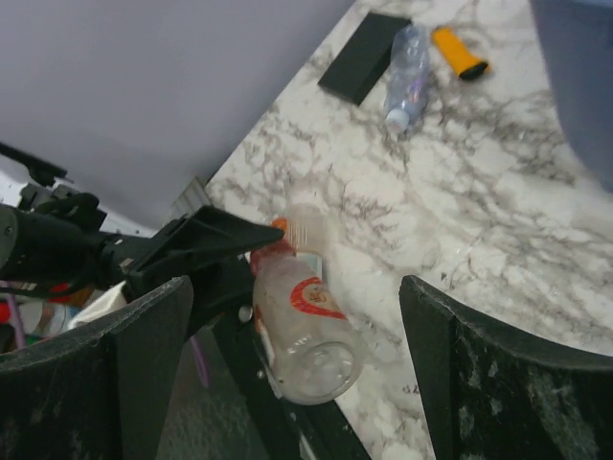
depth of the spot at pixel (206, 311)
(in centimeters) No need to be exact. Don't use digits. thirty-two centimetres
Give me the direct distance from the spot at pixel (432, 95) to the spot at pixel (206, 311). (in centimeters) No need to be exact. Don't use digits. forty-five centimetres
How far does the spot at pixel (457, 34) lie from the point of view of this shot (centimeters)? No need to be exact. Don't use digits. fifty-six centimetres
